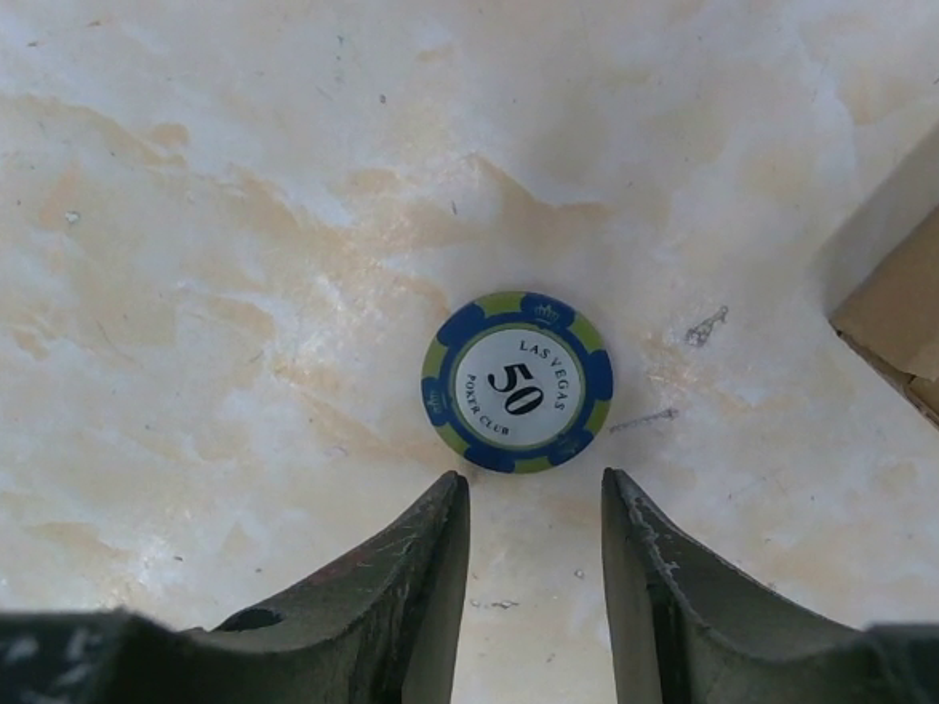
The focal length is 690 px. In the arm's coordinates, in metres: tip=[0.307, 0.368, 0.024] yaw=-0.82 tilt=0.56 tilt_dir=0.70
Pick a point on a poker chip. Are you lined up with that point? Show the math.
Poker chip: at (520, 381)
Where the gripper would land: (535, 480)
Gap right in the image ~ -0.004 m
Gap up in the image ~ 0.023 m
Image right, in the arm's axes = (cos(yaw), sin(yaw)) = (cos(-0.82), sin(-0.82)) = (0.682, -0.731)
Image up, in the arm's axes = (-sin(yaw), cos(yaw)) = (0.731, 0.682)
Move = gap right * image right + gap up * image up = -0.004 * (0.682, -0.731) + 0.023 * (0.731, 0.682) = (0.014, 0.019) m
Goal = tip + move = (0.307, 0.368) + (0.014, 0.019) = (0.321, 0.387) m
Length of the move = sqrt(0.014**2 + 0.019**2) = 0.024 m
Lined up (within 0.02 m)? 0.024 >= 0.02, so no
